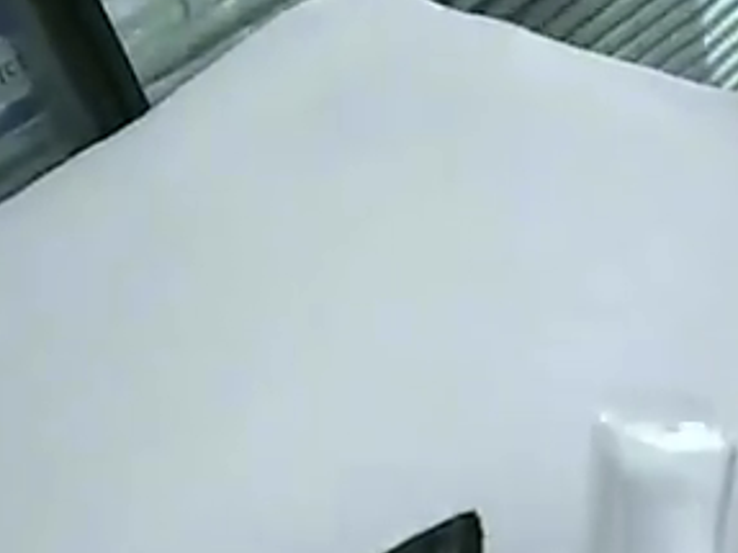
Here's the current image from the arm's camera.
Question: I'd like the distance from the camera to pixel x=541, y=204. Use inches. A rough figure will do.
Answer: 23

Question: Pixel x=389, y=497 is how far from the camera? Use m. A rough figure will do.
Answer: 0.45

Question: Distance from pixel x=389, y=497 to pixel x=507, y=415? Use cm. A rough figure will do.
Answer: 6

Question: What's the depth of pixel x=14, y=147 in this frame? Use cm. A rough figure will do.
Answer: 79

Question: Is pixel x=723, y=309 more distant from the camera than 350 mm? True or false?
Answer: true

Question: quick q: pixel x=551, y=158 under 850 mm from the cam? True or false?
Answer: true

